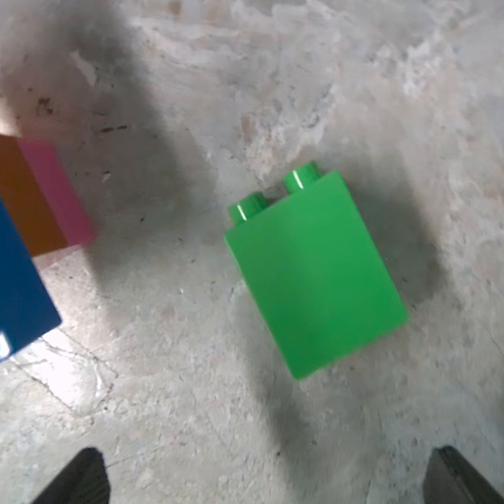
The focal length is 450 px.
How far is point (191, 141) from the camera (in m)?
0.14
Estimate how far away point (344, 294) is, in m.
0.11
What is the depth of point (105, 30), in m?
0.14
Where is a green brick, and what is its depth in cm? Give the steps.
Pixel: (317, 272)
Opposite edges: (278, 199), (354, 351)
Size in the image = sqrt((354 - 278)^2 + (351 - 199)^2) = 170 px
Real size: about 4.0 cm
Distance = focal length * real size / size in the image = 450 * 4.0 / 170 = 10.6 cm
